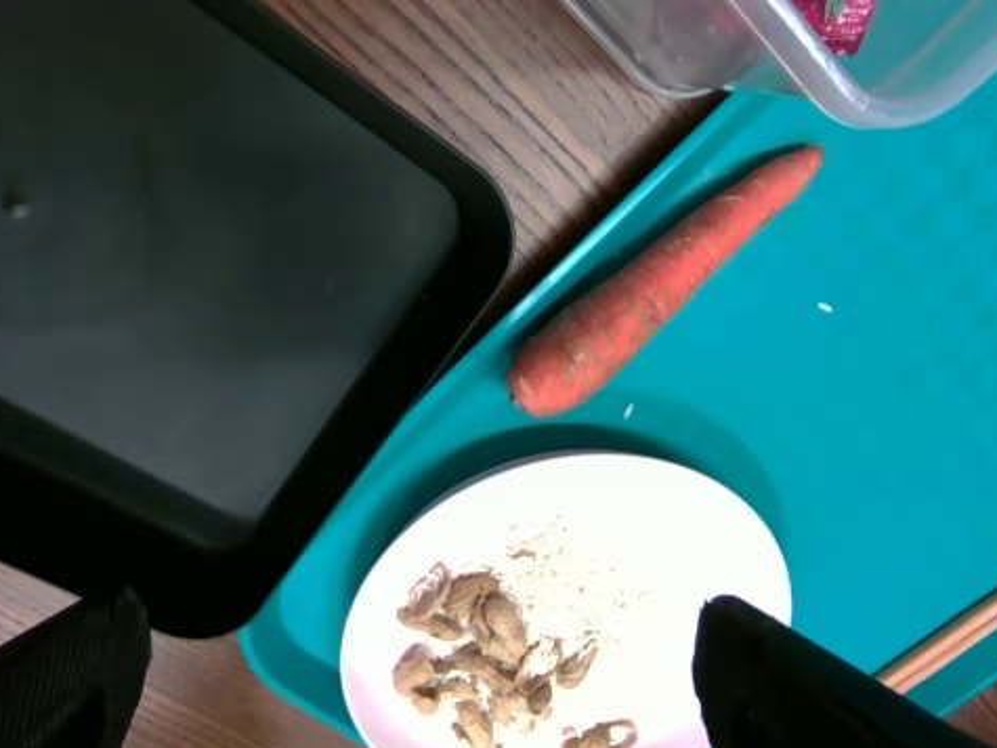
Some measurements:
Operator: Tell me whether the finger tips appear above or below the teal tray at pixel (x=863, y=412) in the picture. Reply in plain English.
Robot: In the picture, the finger tips are below the teal tray at pixel (x=863, y=412).
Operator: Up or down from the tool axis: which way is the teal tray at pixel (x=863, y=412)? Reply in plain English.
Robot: To aim directly at the teal tray at pixel (x=863, y=412), the end effector must shift, in its own frame, down.
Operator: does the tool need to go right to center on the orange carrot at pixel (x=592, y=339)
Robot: yep
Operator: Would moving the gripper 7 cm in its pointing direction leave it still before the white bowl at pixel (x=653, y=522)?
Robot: yep
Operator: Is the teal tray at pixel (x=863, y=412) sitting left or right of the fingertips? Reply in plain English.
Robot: The teal tray at pixel (x=863, y=412)? right.
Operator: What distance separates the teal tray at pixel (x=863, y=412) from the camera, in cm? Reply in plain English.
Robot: I'd say 27.1 cm.
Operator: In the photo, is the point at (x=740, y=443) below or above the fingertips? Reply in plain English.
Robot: In the photo, the point at (x=740, y=443) is above the fingertips.
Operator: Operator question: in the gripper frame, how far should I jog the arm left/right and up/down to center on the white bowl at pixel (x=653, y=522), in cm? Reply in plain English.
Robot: In the gripper's own frame, pointing the fingers straight at the white bowl at pixel (x=653, y=522) calls for a shift of 9.1 cm to the right and 9.7 cm down.
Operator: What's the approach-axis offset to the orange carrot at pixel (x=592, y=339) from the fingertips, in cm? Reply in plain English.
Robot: Still 13.4 cm.
